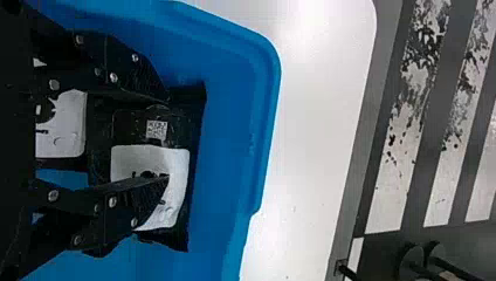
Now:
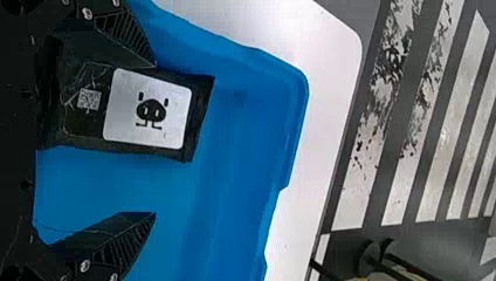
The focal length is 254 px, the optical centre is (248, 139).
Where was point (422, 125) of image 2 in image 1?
[468, 113]
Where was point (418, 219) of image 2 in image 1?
[468, 219]
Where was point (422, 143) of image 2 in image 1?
[469, 133]
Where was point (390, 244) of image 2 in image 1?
[434, 247]
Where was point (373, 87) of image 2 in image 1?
[405, 73]
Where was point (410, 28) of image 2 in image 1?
[446, 3]
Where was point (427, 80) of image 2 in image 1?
[470, 60]
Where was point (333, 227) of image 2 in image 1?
[367, 230]
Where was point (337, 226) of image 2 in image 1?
[371, 229]
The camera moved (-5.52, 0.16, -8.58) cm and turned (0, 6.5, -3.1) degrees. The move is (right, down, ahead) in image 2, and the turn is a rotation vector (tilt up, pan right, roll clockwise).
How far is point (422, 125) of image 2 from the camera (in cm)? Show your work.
Match in image 1: (468, 113)
Lens distortion: small
Corrected for the turn = (468, 113) rotated by (0, -6.5, 3.1) degrees = (423, 125)
Shift in x = 423 − 422 = 1 px, too small to triangulate
Depth by eye ≈ 233.7 cm
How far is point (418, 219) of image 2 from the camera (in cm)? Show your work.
Match in image 1: (468, 219)
Lens distortion: small
Corrected for the turn = (468, 219) rotated by (0, -6.5, 3.1) degrees = (418, 222)
Shift in y = 222 − 219 = 3 px, too small to triangulate
Depth by eye ≈ 270.6 cm
